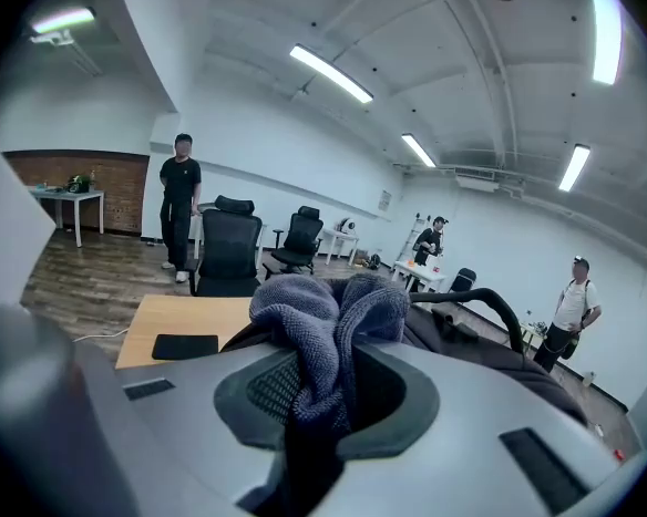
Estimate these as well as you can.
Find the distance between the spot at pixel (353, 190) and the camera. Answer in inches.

153.1

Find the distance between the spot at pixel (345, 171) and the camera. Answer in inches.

140.6

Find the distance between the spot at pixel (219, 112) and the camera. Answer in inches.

78.4

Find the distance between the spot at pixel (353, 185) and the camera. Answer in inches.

150.5

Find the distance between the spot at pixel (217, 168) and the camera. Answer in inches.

95.3

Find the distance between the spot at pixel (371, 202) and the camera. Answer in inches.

168.8

